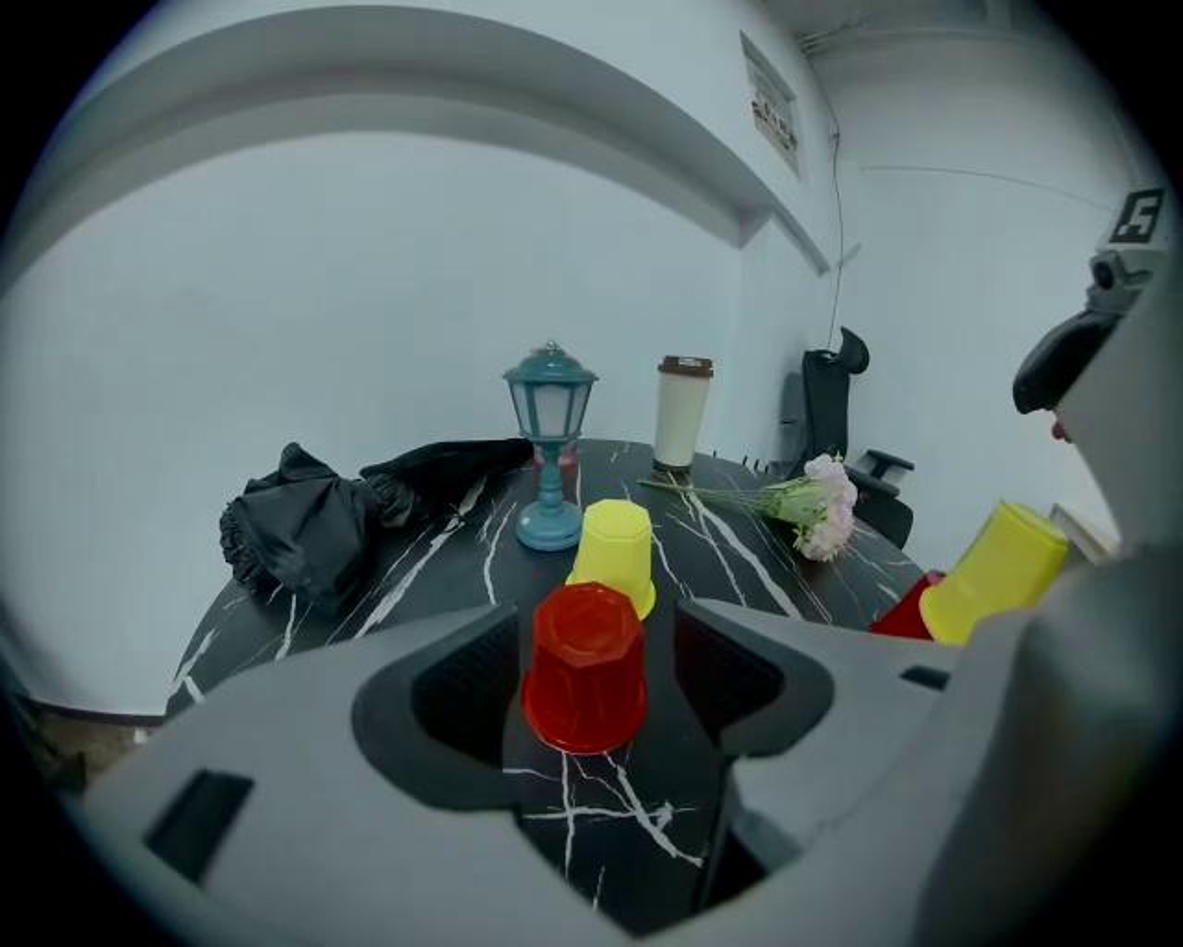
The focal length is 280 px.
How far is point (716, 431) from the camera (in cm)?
101.7
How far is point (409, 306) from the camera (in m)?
0.377
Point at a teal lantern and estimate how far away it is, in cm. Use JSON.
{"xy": [551, 444], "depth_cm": 24.4}
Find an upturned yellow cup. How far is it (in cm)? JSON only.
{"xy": [614, 552], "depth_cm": 17.5}
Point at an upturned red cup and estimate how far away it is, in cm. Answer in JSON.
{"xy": [585, 664], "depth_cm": 10.3}
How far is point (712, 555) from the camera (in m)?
0.269
